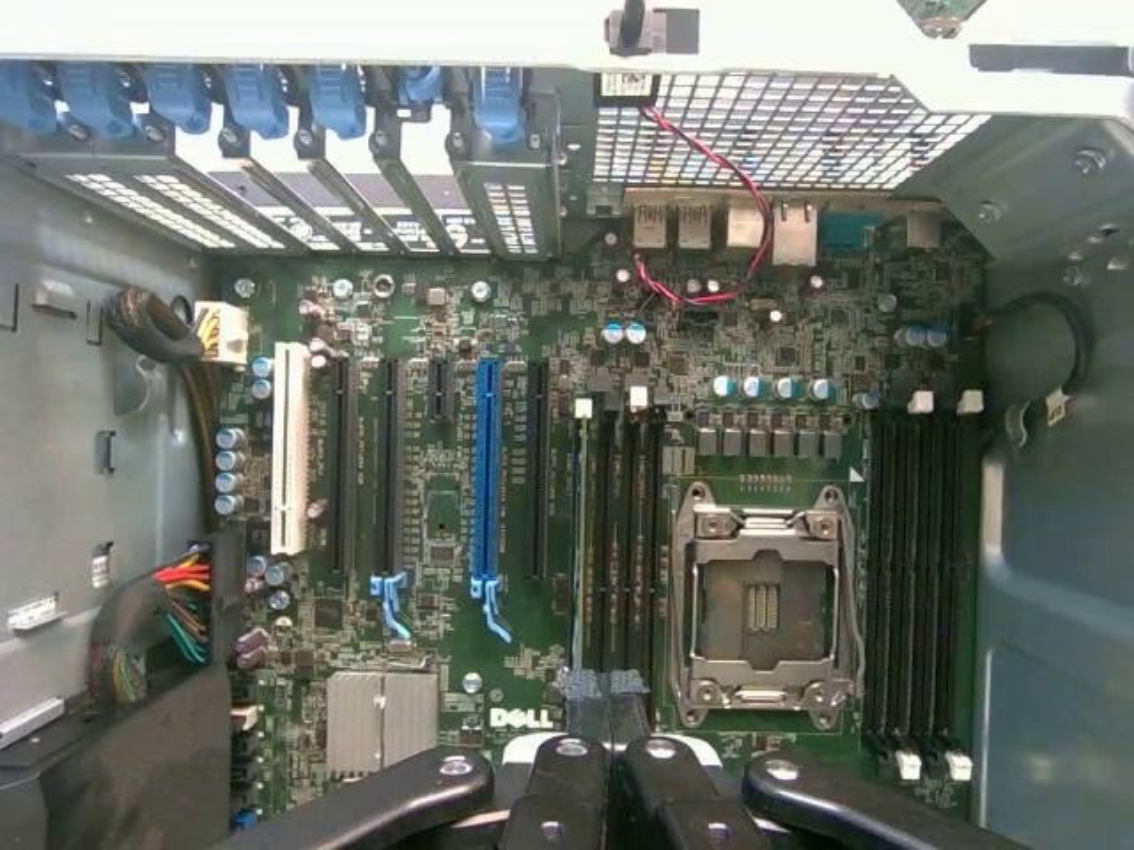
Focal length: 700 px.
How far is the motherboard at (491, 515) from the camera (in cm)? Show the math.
Real size ≈ 30.9 cm
Opposite edges: (225, 517), (955, 514)
Apparent size = √((955 - 225)² + (517 - 514)²) = 730 px
Distance from the camera = focal length · real size / apparent size = 700 · 30.9 / 730 = 29.6 cm
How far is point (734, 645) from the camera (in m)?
0.293
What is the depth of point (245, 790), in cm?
29.3
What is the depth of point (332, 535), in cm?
28.7
